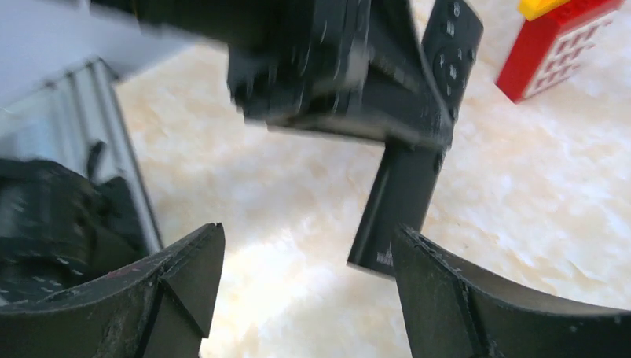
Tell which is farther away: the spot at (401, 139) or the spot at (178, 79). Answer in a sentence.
The spot at (178, 79) is farther.
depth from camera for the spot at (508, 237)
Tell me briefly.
Maybe 28.7 centimeters.
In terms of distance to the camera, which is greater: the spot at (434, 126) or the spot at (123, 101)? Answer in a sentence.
The spot at (123, 101) is further.
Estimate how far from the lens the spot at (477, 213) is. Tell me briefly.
Close to 30.1 centimeters.
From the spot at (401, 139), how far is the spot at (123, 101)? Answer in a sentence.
That's roughly 40.7 centimeters.
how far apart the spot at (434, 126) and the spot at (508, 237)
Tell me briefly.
Just about 18.4 centimeters.
